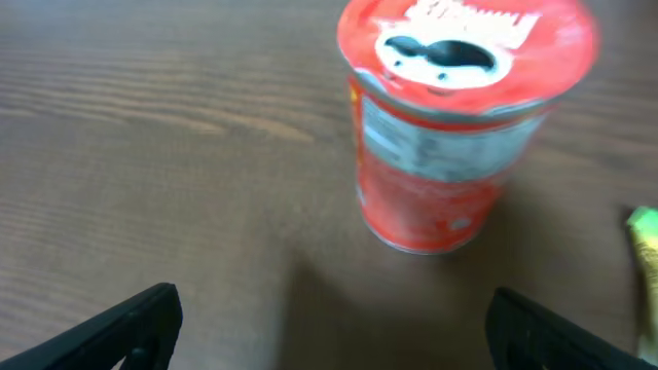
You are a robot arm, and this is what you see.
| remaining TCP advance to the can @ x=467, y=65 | 3cm. |
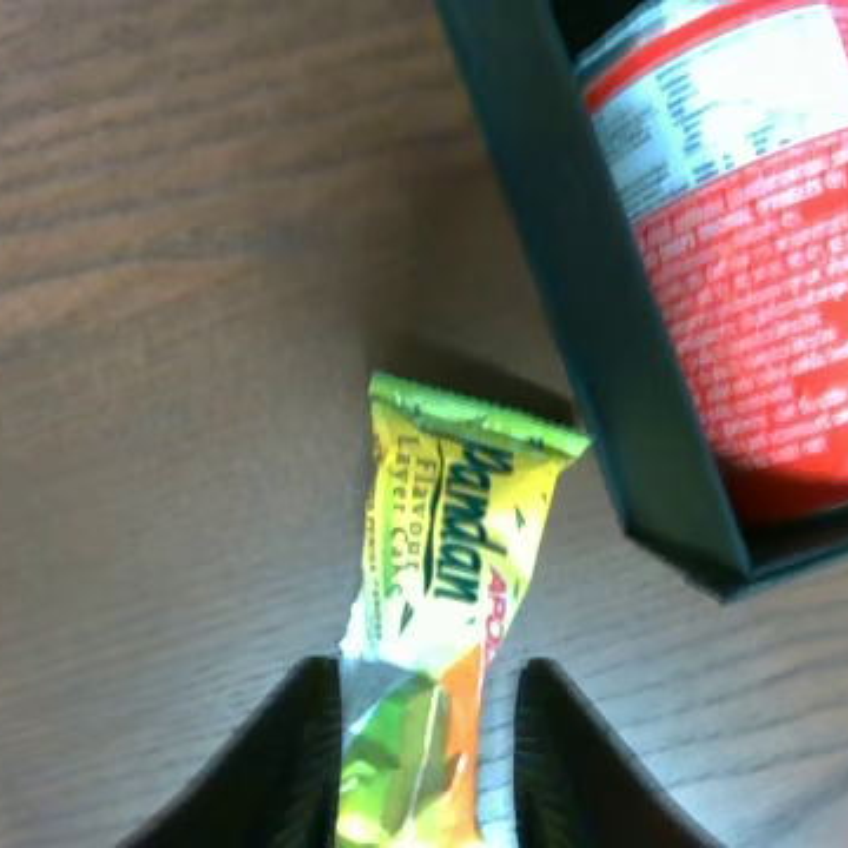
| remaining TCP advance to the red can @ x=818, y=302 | 6cm. |
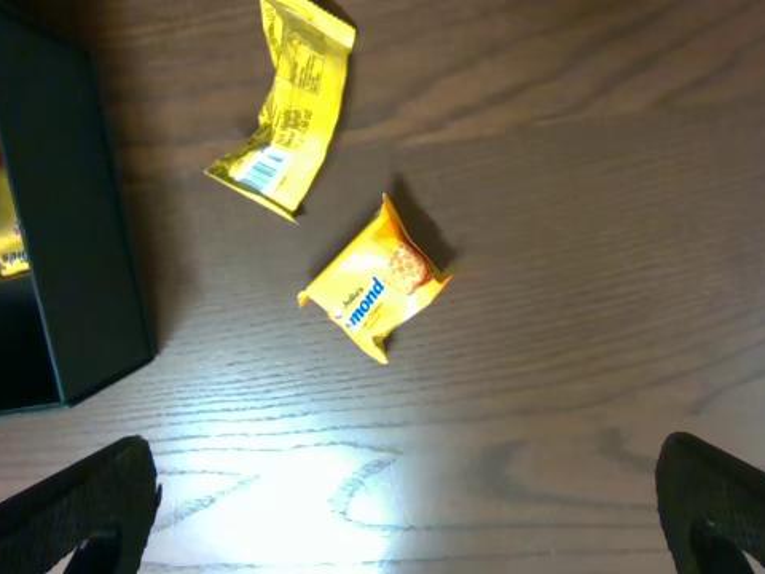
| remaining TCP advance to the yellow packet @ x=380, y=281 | 18cm. |
